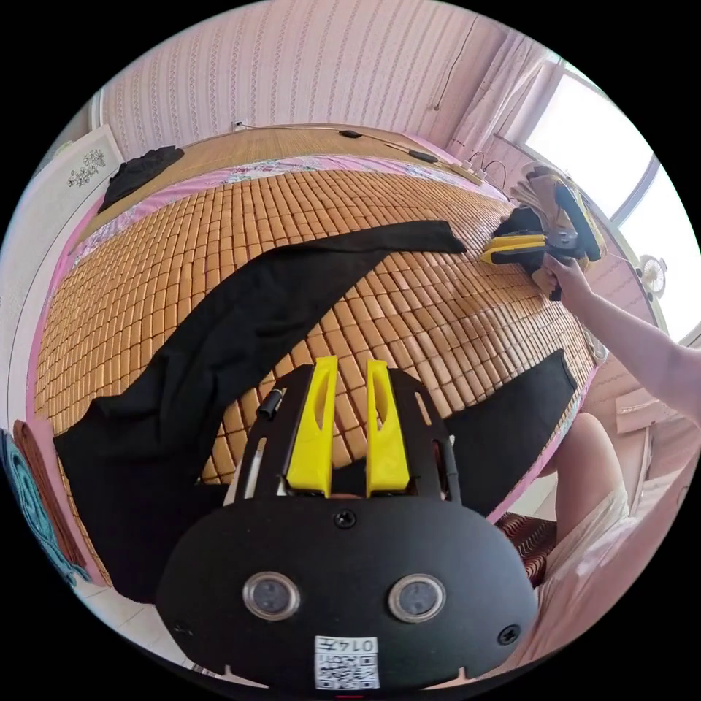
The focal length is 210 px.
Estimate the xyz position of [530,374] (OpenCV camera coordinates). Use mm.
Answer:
(353, 34, 318)

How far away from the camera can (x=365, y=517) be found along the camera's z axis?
4.6 cm

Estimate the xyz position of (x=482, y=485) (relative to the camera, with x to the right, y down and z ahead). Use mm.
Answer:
(185, 185, 226)

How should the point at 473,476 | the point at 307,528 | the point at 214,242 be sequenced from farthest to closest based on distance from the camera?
the point at 214,242 > the point at 473,476 > the point at 307,528

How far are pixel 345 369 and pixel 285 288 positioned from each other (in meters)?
0.153

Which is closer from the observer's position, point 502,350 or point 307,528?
point 307,528

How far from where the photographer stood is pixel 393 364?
10.98 inches

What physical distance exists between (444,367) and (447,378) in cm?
1.8

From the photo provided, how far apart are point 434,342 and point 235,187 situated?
637mm

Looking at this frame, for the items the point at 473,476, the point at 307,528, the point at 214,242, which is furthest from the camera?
the point at 214,242

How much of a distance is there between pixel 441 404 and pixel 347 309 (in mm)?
195

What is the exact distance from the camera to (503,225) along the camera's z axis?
46.1cm

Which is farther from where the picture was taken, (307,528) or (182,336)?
(182,336)

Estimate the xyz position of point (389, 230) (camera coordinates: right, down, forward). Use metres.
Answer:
(0.079, -0.272, 0.391)

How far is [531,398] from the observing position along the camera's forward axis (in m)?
0.298

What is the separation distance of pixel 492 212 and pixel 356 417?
3.220ft

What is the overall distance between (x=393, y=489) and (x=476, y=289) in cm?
44.8

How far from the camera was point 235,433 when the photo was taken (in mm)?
208

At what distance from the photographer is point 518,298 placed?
40.3 cm

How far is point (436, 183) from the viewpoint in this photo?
0.599 m

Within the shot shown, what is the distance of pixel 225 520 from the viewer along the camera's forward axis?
41mm

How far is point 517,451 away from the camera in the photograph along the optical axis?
256mm

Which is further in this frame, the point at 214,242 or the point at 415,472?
the point at 214,242
